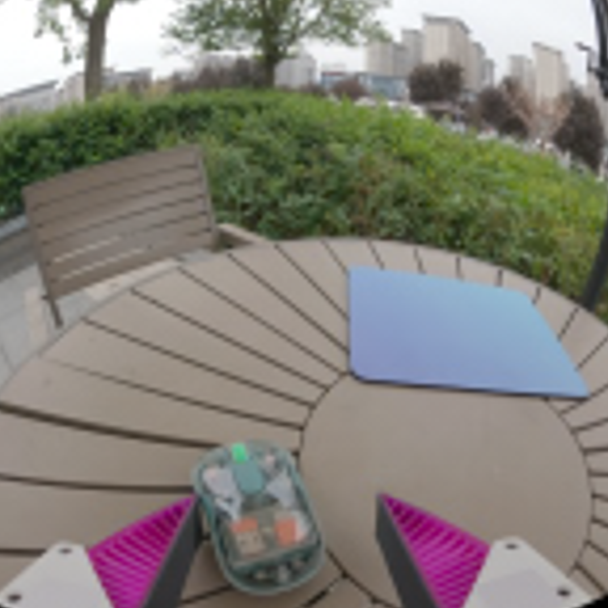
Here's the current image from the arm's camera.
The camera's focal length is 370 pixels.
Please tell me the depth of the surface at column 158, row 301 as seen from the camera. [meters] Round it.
Roughly 0.39 meters

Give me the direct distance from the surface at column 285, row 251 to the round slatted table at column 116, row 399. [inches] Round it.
Roughly 13 inches

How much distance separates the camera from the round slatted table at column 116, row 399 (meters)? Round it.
Roughly 0.26 meters

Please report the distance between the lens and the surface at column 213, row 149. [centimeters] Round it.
Roughly 221 centimeters

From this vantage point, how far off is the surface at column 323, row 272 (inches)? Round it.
Roughly 18 inches

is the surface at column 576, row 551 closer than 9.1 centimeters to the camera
No

